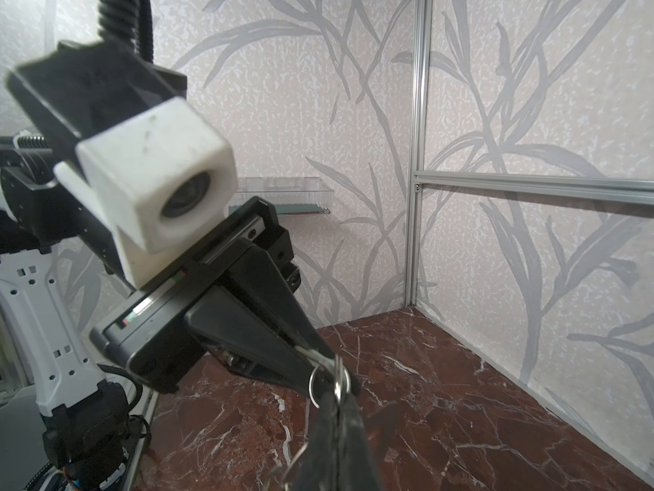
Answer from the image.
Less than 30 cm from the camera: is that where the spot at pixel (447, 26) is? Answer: No
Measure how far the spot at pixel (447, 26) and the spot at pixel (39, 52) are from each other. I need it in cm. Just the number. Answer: 87.0
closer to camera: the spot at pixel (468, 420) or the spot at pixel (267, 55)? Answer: spot at pixel (468, 420)
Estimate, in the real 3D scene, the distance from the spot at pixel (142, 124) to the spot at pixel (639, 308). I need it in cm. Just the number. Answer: 63.0
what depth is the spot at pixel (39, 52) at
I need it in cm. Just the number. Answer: 54.2
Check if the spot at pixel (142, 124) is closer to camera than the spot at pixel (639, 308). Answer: Yes
